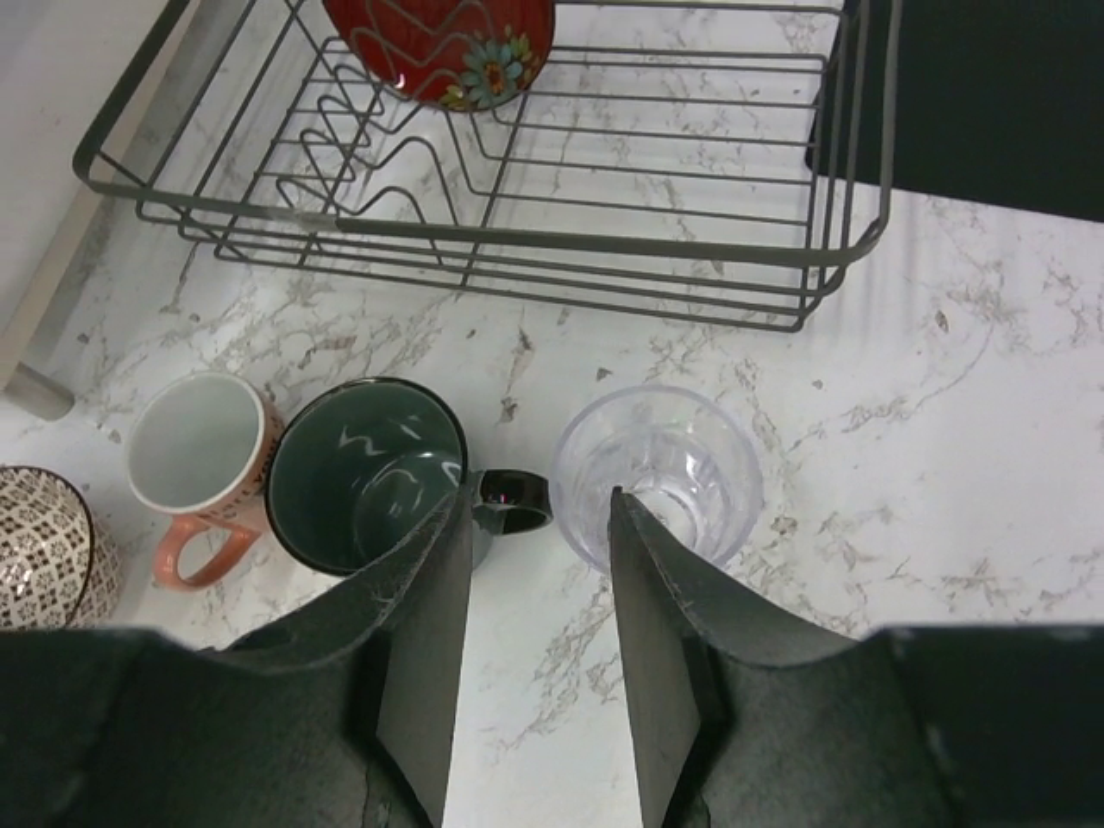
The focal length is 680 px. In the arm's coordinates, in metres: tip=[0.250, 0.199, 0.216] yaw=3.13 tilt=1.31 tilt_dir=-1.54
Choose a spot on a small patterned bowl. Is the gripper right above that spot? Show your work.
Small patterned bowl: pixel (59, 559)
Spot straight below the gripper: (606, 631)
Offset right in the image ~ -0.300 m
Offset up in the image ~ 0.041 m
Image right, in the arm's axes = (cos(yaw), sin(yaw)) = (cos(3.13), sin(3.13)) = (-1.000, 0.012)
Image up, in the arm's axes = (-sin(yaw), cos(yaw)) = (-0.012, -1.000)
Move = offset right * image right + offset up * image up = -0.300 * (-1.000, 0.012) + 0.041 * (-0.012, -1.000) = (0.300, -0.045) m
Goal = tip + move = (0.250, 0.199) + (0.300, -0.045) = (0.550, 0.154) m
Length of the move = sqrt(0.300**2 + (-0.045)**2) = 0.303 m
Lined up (within 0.02 m)? 0.303 >= 0.02, so no
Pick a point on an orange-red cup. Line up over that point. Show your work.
Orange-red cup: pixel (204, 439)
Spot straight below the gripper: (606, 631)
Offset right in the image ~ -0.189 m
Offset up in the image ~ 0.085 m
Image right, in the arm's axes = (cos(yaw), sin(yaw)) = (cos(3.13), sin(3.13)) = (-1.000, 0.012)
Image up, in the arm's axes = (-sin(yaw), cos(yaw)) = (-0.012, -1.000)
Move = offset right * image right + offset up * image up = -0.189 * (-1.000, 0.012) + 0.085 * (-0.012, -1.000) = (0.188, -0.087) m
Goal = tip + move = (0.250, 0.199) + (0.188, -0.087) = (0.438, 0.112) m
Length of the move = sqrt(0.188**2 + (-0.087)**2) = 0.207 m
Lined up already (within 0.02 m)? 0.207 >= 0.02, so no
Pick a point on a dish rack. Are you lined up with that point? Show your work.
Dish rack: pixel (642, 181)
Spot straight below the gripper: (606, 631)
Offset right in the image ~ 0.035 m
Offset up in the image ~ 0.279 m
Image right, in the arm's axes = (cos(yaw), sin(yaw)) = (cos(3.13), sin(3.13)) = (-1.000, 0.012)
Image up, in the arm's axes = (-sin(yaw), cos(yaw)) = (-0.012, -1.000)
Move = offset right * image right + offset up * image up = 0.035 * (-1.000, 0.012) + 0.279 * (-0.012, -1.000) = (-0.038, -0.279) m
Goal = tip + move = (0.250, 0.199) + (-0.038, -0.279) = (0.212, -0.080) m
Length of the move = sqrt((-0.038)**2 + (-0.279)**2) = 0.282 m
Lined up (within 0.02 m)? 0.282 >= 0.02, so no
